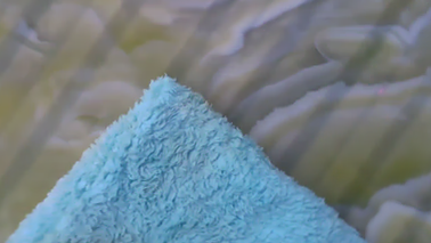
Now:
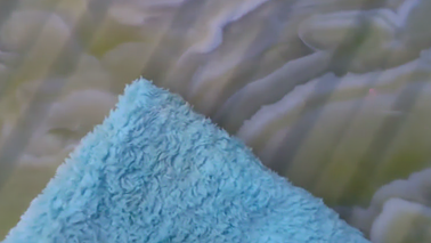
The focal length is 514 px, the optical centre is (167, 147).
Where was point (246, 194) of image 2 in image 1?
[254, 190]
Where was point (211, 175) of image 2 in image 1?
[223, 170]
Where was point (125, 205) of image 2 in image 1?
[143, 192]
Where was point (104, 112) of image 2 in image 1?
[129, 103]
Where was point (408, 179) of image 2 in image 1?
[405, 186]
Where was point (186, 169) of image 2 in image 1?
[200, 163]
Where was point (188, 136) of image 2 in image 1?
[205, 133]
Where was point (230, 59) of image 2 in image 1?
[249, 63]
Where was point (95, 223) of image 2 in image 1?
[113, 205]
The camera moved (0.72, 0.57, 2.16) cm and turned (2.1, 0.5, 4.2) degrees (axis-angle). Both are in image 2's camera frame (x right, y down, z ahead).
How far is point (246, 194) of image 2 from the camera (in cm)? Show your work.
Match in image 1: (254, 190)
Lens distortion: small
Without the rotation = (254, 190) rotated by (-2.1, -0.5, -4.2) degrees = (253, 203)
Shift in y = 203 − 194 = 9 px, too small to triangulate
Estimated depth ≈ 23.9 cm
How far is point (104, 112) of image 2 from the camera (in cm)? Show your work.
Match in image 1: (129, 103)
Lens distortion: small
Without the rotation = (129, 103) rotated by (-2.1, -0.5, -4.2) degrees = (122, 125)
Shift in x = 122 − 104 = 18 px
Pixels from centre = 122 − 167 = -45 px
Depth = (focal length × move right − pixels from centre × move ahead) / shift = (514 × 0.72 − (-45) × 2.16) / 18 = (370.08 − (-97.2)) / 18 = 467.28 / 18 = 26.0 cm
